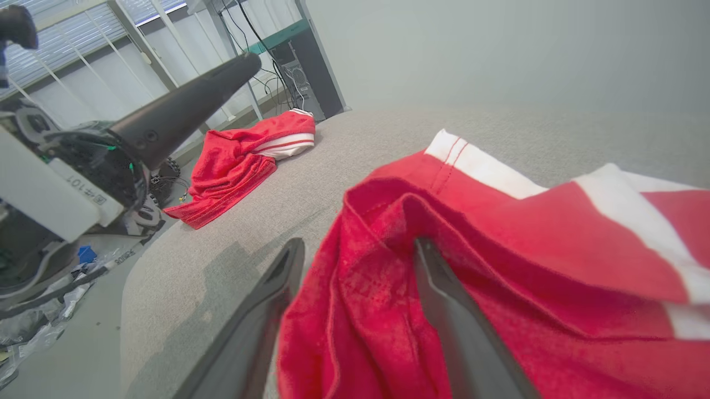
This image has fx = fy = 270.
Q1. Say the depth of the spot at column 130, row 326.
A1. 26.7 cm.

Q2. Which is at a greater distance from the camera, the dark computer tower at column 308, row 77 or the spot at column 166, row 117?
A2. The dark computer tower at column 308, row 77.

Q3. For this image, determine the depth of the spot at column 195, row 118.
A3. 18.2 cm.

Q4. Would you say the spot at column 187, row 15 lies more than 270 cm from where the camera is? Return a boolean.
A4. False

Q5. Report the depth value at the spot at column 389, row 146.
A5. 31.6 cm.

